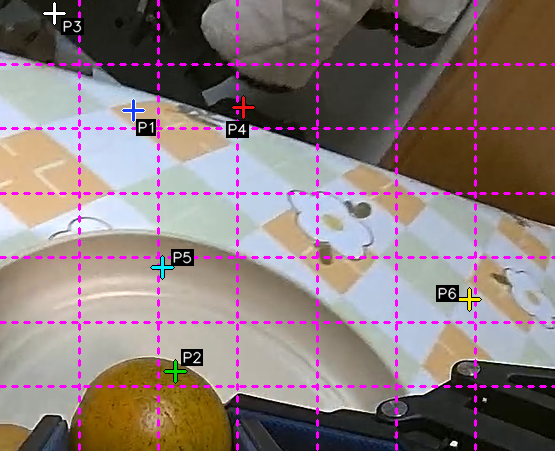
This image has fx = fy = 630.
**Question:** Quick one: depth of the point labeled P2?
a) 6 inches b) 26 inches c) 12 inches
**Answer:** a

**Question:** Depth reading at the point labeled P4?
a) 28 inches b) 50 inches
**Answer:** b

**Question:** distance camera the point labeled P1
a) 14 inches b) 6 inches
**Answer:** a

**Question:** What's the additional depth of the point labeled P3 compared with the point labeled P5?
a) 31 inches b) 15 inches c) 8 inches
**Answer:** a

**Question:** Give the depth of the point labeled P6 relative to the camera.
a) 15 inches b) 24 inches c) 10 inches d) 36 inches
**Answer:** a

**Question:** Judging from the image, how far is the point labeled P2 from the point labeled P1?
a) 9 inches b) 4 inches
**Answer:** a

